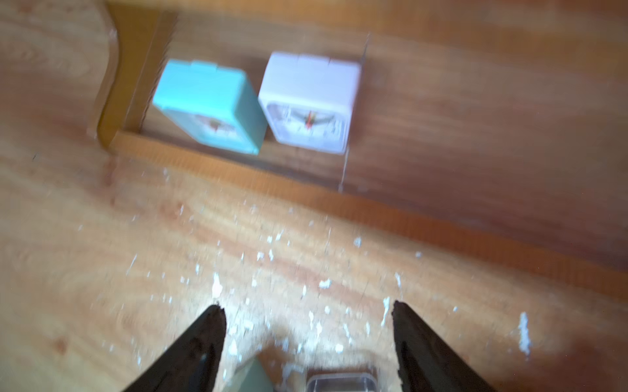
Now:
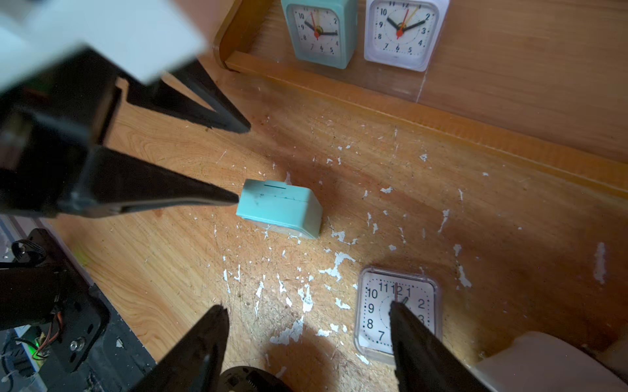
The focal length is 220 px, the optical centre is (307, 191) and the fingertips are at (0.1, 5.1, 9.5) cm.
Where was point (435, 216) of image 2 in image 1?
[376, 307]
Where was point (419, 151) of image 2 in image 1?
[352, 235]
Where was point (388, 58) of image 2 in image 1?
[303, 142]
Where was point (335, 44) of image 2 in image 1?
[237, 135]
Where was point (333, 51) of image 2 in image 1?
[238, 140]
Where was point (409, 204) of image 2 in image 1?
[350, 298]
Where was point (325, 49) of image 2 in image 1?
[228, 136]
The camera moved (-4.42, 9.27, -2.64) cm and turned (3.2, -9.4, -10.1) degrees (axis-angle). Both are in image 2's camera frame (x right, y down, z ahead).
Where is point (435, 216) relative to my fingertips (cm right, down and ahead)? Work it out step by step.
In image 1: (376, 307)
Lens distortion: small
Without the rotation = (376, 307) rotated by (-3.2, 9.4, 10.1) degrees = (396, 346)
Shift in y = 346 - 216 = 130 px
Pixels from centre = 346 - 191 = 155 px
Depth = (focal length * move down - pixels from centre * move ahead) / shift = (220 * 9.27 - 155 * (-2.64)) / 130 = (2039.4 - (-409.2)) / 130 = 2448.6 / 130 = 18.8 cm
Right of the camera = (x - centre x) * depth / focal length = (435 - 307) * 18.8 / 220 = 10.9 cm
Down from the camera = (y - centre y) * depth / focal length = (216 - 191) * 18.8 / 220 = 2.1 cm
Offset = (right, down, depth) - fingertips = (10.9, 2.1, 18.8) - (0.1, 5.1, 9.5) = (10.8, -3.0, 9.3) cm
Between the fingers? no
